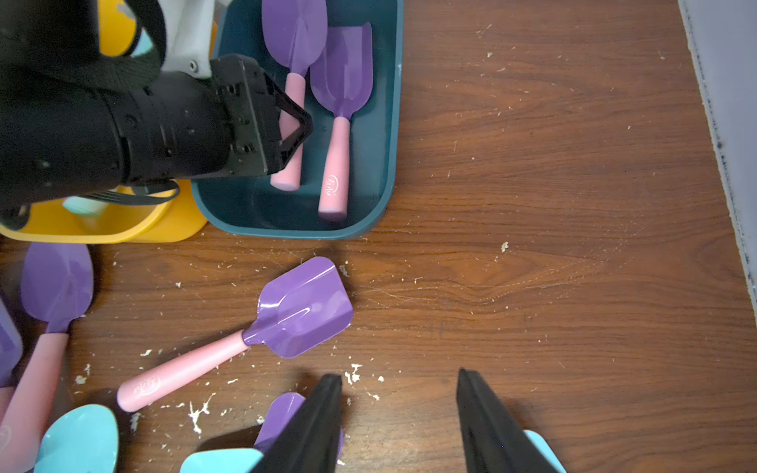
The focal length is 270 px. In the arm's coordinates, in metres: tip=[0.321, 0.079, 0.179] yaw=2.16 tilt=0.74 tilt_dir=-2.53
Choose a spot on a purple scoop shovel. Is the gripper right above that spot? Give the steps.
Purple scoop shovel: at (303, 302)
Where the gripper would land: (393, 345)
Gap right in the picture ~ -0.082 m
Gap up in the picture ~ 0.036 m
Picture right, in the arm's axes = (cos(yaw), sin(yaw)) = (cos(2.16), sin(2.16)) = (-0.556, 0.831)
Picture up, in the arm's axes = (-sin(yaw), cos(yaw)) = (-0.831, -0.556)
Move = gap right * picture right + gap up * picture up = -0.082 * (-0.556, 0.831) + 0.036 * (-0.831, -0.556) = (0.016, -0.088) m
Target = tip + move = (0.321, 0.079) + (0.016, -0.088) = (0.337, -0.009) m
Distance to move = sqrt(0.016**2 + (-0.088)**2) = 0.089 m
Lined up (within 0.02 m)? 0.089 >= 0.02, so no
